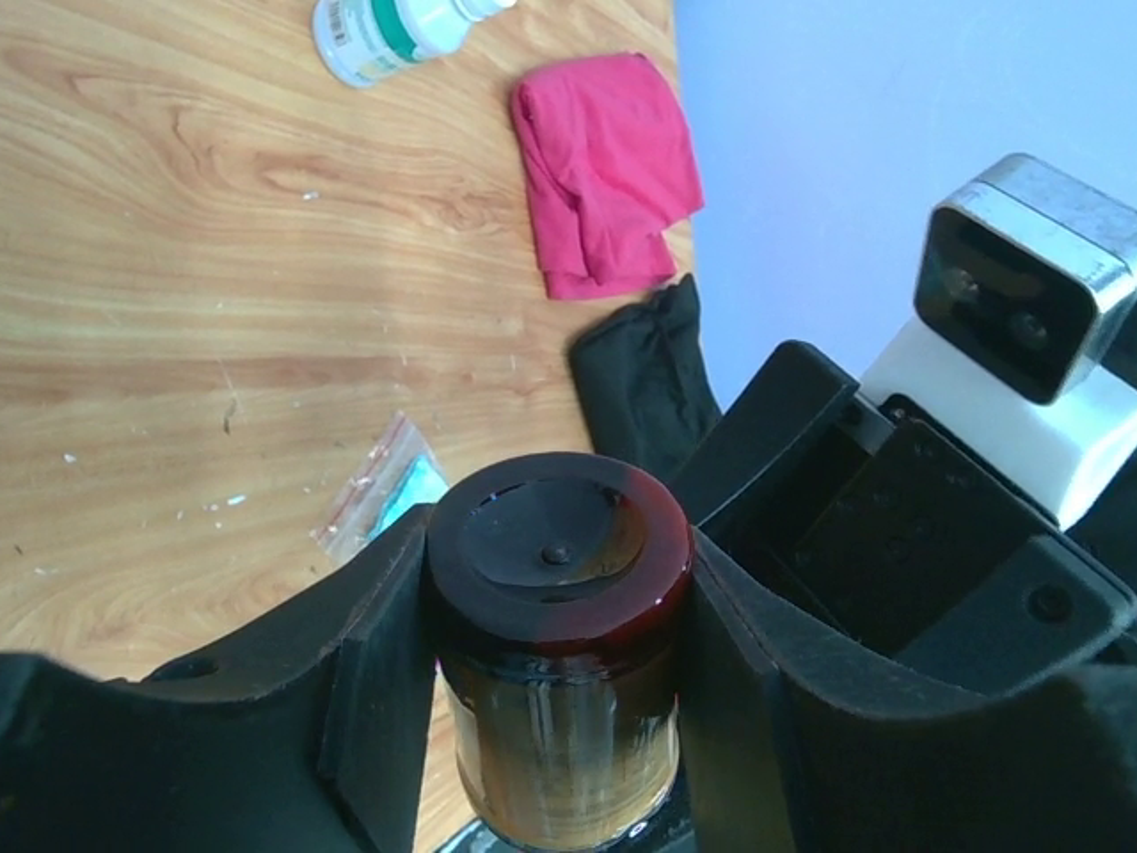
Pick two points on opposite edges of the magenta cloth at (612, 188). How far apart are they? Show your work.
Real size: about 18.3 cm
Opposite edges: (591, 59), (630, 290)
Size in pixels = sqrt((630 - 591)^2 + (290 - 59)^2) = 234 px
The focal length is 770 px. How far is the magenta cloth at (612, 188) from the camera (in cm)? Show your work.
Depth = focal length * real size / size in pixels = 770 * 18.3 / 234 = 60.2 cm
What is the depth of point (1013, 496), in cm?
16.8
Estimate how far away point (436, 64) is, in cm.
46.0
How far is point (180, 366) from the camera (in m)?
0.309
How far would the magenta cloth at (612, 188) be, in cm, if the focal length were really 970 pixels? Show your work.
Depth = focal length * real size / size in pixels = 970 * 18.3 / 234 = 75.9 cm
